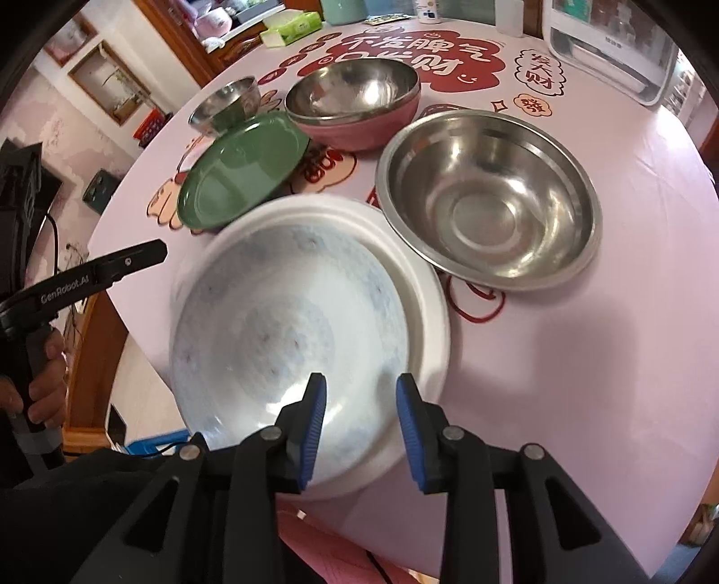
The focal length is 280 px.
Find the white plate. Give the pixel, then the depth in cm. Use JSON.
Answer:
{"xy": [432, 306], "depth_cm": 15.9}

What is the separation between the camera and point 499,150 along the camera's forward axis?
0.171 meters

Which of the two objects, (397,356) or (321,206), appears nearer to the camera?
(397,356)

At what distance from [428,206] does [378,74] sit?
0.149m

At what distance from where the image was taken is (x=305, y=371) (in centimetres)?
18.4

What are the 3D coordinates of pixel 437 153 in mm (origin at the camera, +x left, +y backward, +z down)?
(-58, -179, -119)

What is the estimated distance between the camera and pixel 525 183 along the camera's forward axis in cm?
17.4

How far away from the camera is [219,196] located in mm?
258

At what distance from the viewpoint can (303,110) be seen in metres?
0.196

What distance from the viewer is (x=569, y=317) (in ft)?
0.503

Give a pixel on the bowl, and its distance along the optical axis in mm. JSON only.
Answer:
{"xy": [288, 342], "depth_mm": 194}

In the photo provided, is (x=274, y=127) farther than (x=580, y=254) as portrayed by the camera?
Yes

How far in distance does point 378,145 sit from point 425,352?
0.178 metres

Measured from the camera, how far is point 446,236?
18.9cm

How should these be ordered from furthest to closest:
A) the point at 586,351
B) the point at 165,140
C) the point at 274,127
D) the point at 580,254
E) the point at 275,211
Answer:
the point at 165,140, the point at 274,127, the point at 275,211, the point at 586,351, the point at 580,254

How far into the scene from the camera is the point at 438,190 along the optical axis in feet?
0.638

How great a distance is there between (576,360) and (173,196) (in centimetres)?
48.3

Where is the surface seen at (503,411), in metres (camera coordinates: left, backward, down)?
(-0.092, -0.150, 0.065)

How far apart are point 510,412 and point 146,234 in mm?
462
